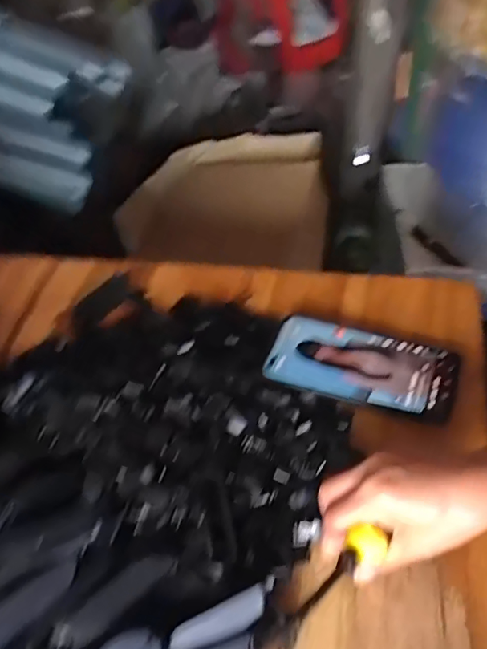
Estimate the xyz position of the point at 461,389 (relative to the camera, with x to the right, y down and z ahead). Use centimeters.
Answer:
(17.8, 5.2, 39.7)

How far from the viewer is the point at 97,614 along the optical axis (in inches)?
10.98

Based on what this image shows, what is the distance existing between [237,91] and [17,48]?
1.381 m

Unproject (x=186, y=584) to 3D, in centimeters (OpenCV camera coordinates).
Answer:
(-3.5, 15.8, 29.7)

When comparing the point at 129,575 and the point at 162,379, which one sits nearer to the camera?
the point at 129,575

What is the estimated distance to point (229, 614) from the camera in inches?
11.06

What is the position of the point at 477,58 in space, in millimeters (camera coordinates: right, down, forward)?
(320, -347, 743)

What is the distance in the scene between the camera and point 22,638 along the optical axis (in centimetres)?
27.7

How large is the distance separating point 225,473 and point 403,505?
0.133 meters

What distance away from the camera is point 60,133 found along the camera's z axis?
82.3cm

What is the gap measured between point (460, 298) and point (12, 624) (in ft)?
1.452

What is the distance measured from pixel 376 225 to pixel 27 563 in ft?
3.508

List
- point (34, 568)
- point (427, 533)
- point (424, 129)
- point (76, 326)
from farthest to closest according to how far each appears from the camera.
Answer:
point (424, 129), point (76, 326), point (34, 568), point (427, 533)

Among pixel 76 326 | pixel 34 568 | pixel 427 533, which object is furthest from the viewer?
pixel 76 326

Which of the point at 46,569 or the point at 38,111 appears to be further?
the point at 38,111

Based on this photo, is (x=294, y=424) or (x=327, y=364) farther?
(x=327, y=364)

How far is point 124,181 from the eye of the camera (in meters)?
1.688

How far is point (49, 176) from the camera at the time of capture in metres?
0.842

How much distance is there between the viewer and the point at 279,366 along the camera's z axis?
44.5 cm

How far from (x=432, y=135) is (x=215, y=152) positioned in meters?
0.449

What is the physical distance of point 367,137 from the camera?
1.444 meters

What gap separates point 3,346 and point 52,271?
0.106 m

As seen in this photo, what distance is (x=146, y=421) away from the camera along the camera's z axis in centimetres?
37.8
